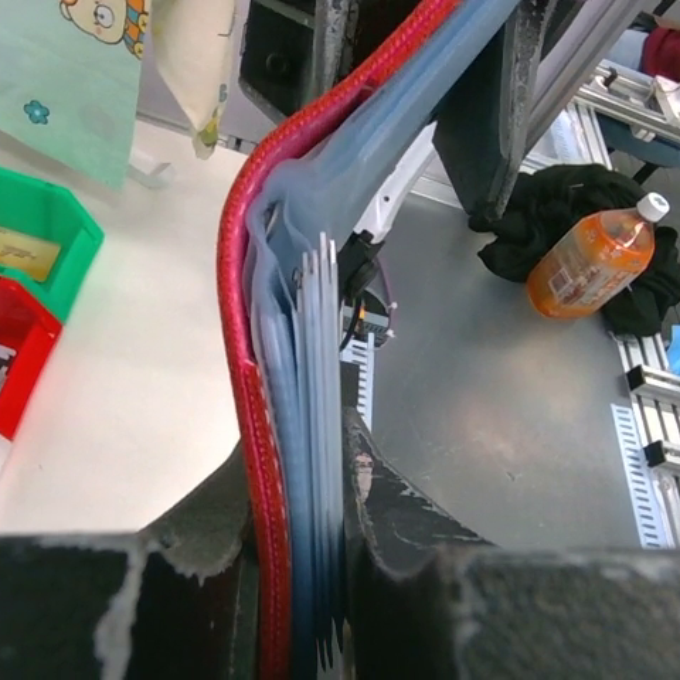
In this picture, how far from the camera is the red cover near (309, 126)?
0.100m
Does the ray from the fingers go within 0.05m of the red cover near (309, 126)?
nope
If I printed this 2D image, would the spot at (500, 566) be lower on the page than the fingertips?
yep
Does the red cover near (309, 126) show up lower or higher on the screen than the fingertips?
higher
